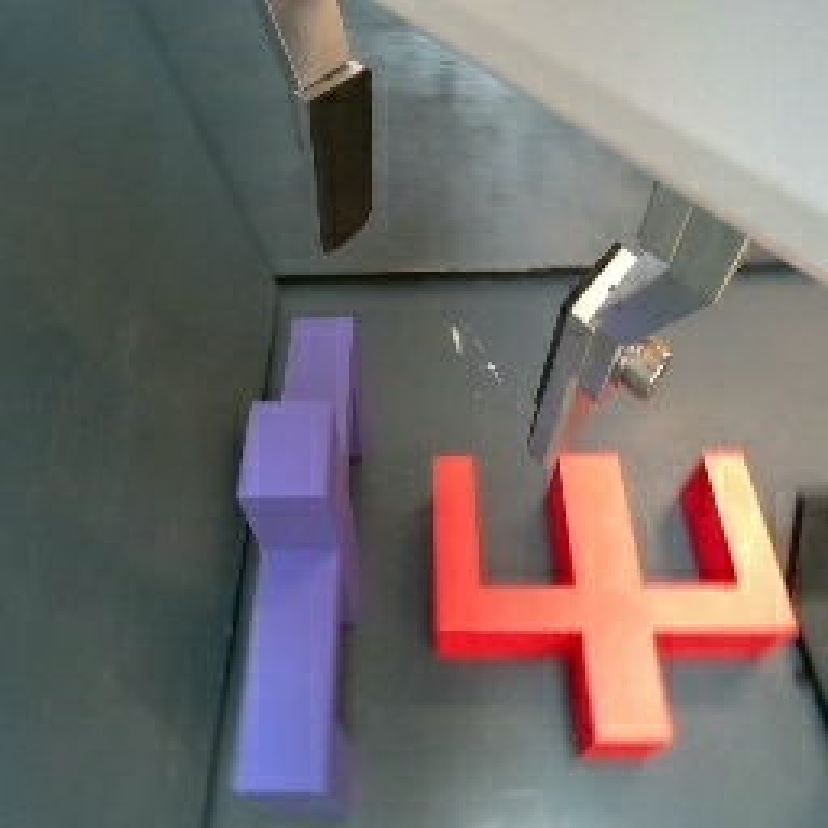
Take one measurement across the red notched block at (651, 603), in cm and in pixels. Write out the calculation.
Actual size ≈ 15.4 cm
Opposite edges: (434, 608), (786, 600)
Apparent size = √((786 - 434)² + (608 - 600)²) = 352 px
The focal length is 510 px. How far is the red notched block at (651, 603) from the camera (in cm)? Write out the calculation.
Distance = focal length · actual size / apparent size = 510 · 15.4 / 352 = 22.3 cm
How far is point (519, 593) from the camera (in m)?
0.226
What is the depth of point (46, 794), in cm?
17.5
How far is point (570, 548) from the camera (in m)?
0.235
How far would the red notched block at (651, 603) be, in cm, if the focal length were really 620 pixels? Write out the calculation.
Distance = focal length · actual size / apparent size = 620 · 15.4 / 352 = 27.1 cm
